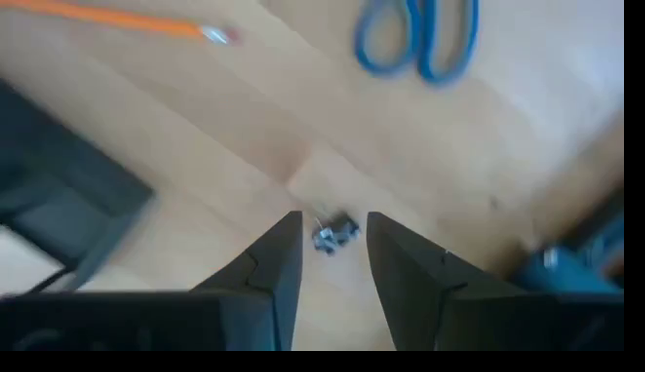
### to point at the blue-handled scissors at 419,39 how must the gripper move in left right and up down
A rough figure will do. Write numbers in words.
Right: six centimetres, up: seven centimetres.

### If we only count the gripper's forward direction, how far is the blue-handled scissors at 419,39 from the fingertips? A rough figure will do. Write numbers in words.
Thirteen centimetres.

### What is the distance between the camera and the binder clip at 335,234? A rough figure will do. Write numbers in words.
Twenty-four centimetres.

